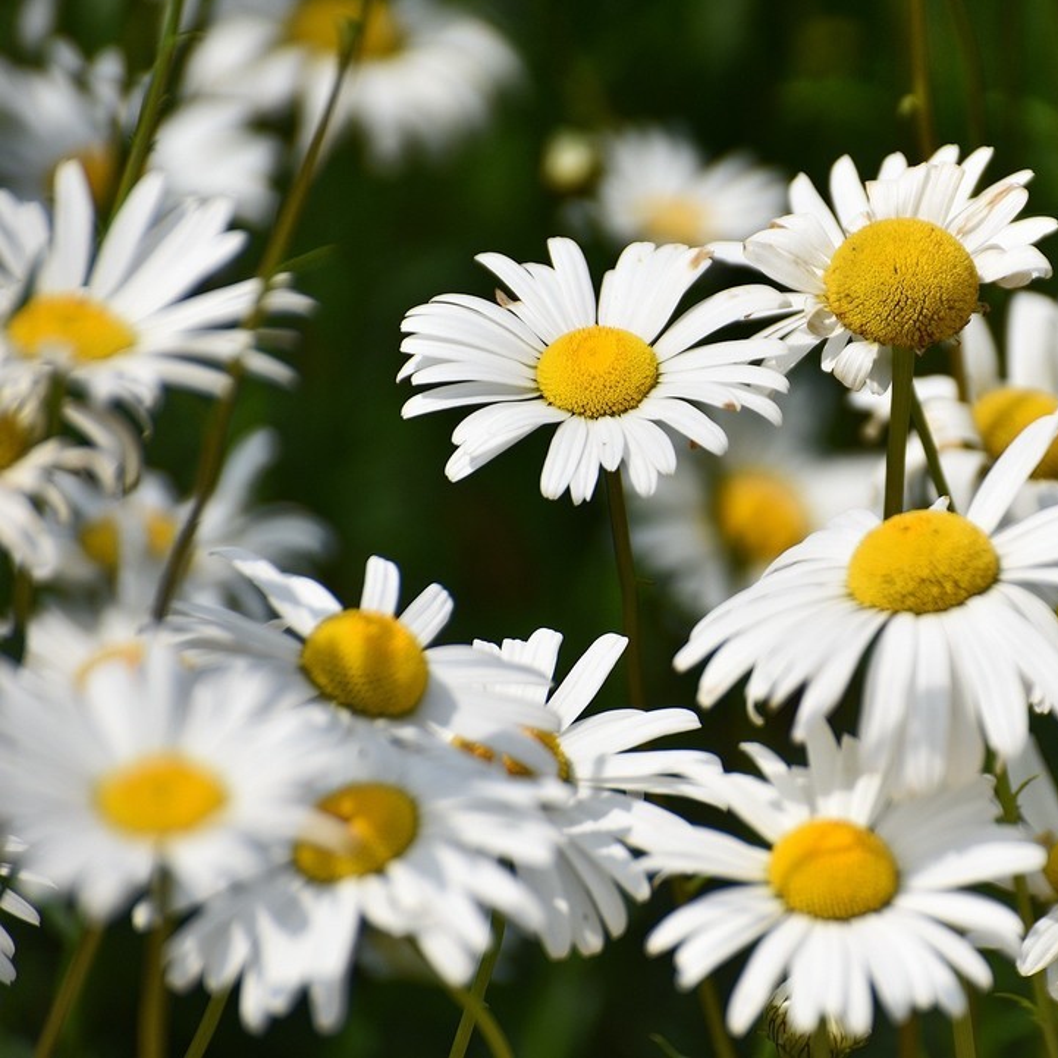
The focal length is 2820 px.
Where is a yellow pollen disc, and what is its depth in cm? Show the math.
Location: (901, 282)
Edge pixels: (826, 275), (978, 289)
Size in pixels = √((978 − 826)² + (289 − 275)²) = 153 px
Physical size ≈ 1.6 cm
Distance = focal length × physical size / size in pixels = 2820 × 1.6 / 153 = 29.5 cm
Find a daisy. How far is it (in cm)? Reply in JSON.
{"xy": [931, 621], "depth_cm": 27.6}
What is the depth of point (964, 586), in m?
0.28
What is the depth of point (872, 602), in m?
0.28
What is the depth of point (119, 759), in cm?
25.1
